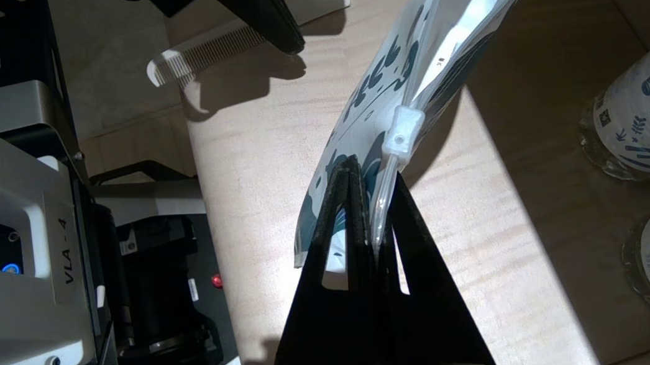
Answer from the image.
Prompt: i need the depth for the surface at column 484, row 252
Give it in cm. Tell me briefly.
Response: 26.1cm or so.

Prompt: i need the depth for the surface at column 462, row 256
Give it in cm. Tell me briefly.
Response: 26.0cm or so.

Prompt: i need the depth for the surface at column 575, row 145
Give it in cm. Tell me briefly.
Response: 28.4cm or so.

Prompt: i need the depth for the surface at column 551, row 33
Give it in cm. Tell me briefly.
Response: 31.6cm or so.

Prompt: i need the depth for the surface at column 283, row 131
Give it in cm. Tell me briefly.
Response: 28.8cm or so.

Prompt: i need the depth for the surface at column 285, row 207
Give it in cm. Tell me briefly.
Response: 27.1cm or so.

Prompt: Estimate the camera's range to the surface at column 583, row 94. Give it in cm. Tell me briefly.
Response: 29.8cm.

Prompt: What is the Euclidean distance between the surface at column 484, row 252 and the surface at column 283, row 131? Give it in cm. Tell me briefly.
Response: Looks like 16.0cm.

